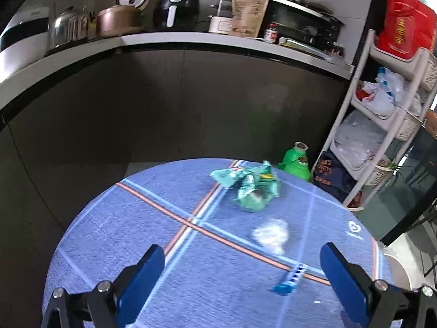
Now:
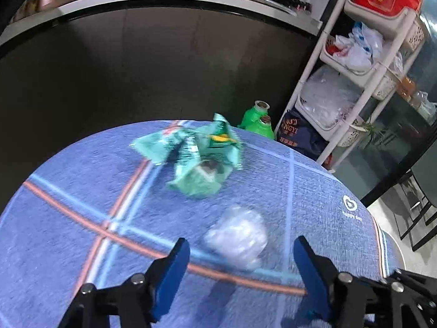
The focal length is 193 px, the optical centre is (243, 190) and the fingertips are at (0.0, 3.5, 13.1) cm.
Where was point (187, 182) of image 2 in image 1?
[245, 200]
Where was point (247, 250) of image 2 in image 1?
[275, 243]
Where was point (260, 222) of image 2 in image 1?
[285, 227]
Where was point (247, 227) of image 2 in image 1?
[277, 229]
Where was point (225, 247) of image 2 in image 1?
[263, 240]
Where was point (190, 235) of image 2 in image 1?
[242, 232]
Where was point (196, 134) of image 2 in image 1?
[252, 173]
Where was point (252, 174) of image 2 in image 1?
[285, 201]
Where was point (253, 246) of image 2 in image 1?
[279, 240]
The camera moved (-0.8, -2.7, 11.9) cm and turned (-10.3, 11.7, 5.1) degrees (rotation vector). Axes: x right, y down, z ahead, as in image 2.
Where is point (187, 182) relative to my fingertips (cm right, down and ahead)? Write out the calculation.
Match in image 1: (245, 200)
Lens distortion: too large to triangulate
Depth ≈ 15.4 cm
Right of the camera = (x - centre x) * depth / focal length = (187 - 243) * 15.4 / 193 = -4.5 cm
Down from the camera = (y - centre y) * depth / focal length = (182 - 190) * 15.4 / 193 = -0.6 cm
From the fingertips = (right, down, depth) - fingertips = (-4.5, -0.6, 15.4) - (0.0, 3.5, 13.1) = (-4.5, -4.1, 2.3) cm
Is that point where the fingertips would close? no
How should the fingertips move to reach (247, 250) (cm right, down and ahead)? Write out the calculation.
Match in image 1: (275, 243)
Lens distortion: small
Corrected for the turn = (275, 243) rotated by (10.3, -11.7, -5.1) degrees = (238, 205)
Parallax in y = 205 - 250 = -45 px
Pixels from centre = 205 - 190 = 15 px
Depth = (focal length * move down - pixels from centre * move ahead) / parallax = (193 * (-2.7) - 15 * 11.9) / (-45) = (-521.1 - 178.5) / (-45) = -699.6 / (-45) = 15.5 cm
Right of the camera ≈ 0.3 cm
Down from the camera ≈ 5.0 cm
From the fingertips = (right, down, depth) - fingertips = (0.3, 5.0, 15.5) - (0.0, 3.5, 13.1) = (0.3, 1.5, 2.4) cm
Is that point where the fingertips would close? no
